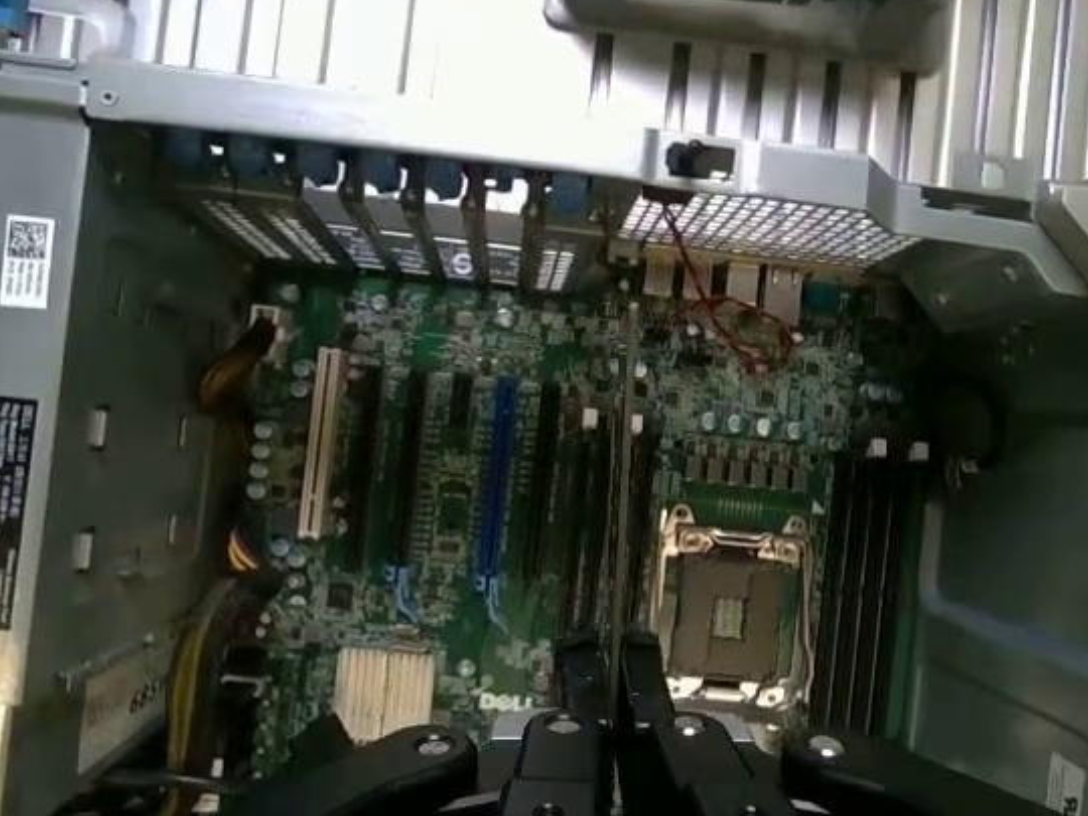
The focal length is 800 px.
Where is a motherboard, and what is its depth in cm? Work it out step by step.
Location: (490, 470)
Endpoints: (244, 522), (825, 532)
Size in the image = √((825 − 244)² + (532 − 522)²) = 581 px
Physical size ≈ 26.8 cm
Depth = focal length × physical size ÷ size in the image = 800 × 26.8 ÷ 581 = 36.9 cm
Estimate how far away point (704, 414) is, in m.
0.37
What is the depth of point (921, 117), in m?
0.41
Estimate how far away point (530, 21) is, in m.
0.40
